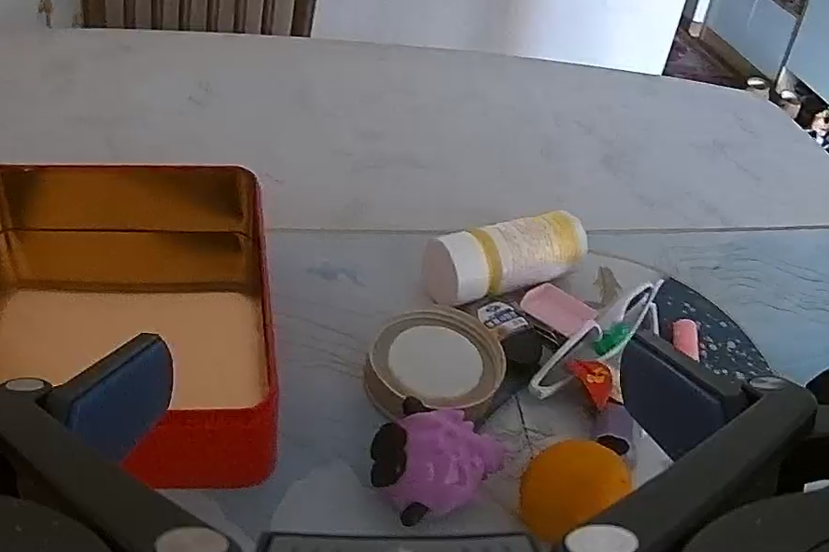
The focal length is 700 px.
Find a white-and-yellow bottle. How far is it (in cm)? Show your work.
Position in the image: (504, 256)
Edge pixels: (497, 223), (513, 290)
Apparent span = √((513 − 497)² + (290 − 223)²) = 69 px
Actual span ≈ 4.3 cm
Distance = focal length × actual span / apparent span = 700 × 4.3 / 69 = 43.6 cm
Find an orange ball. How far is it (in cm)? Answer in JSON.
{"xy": [574, 485], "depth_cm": 28.7}
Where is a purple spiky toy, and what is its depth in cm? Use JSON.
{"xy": [439, 462], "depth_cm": 29.5}
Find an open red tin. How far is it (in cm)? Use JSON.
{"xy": [98, 289], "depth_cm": 40.4}
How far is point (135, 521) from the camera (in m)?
0.061
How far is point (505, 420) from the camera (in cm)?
36.7
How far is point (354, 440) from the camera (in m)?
0.343
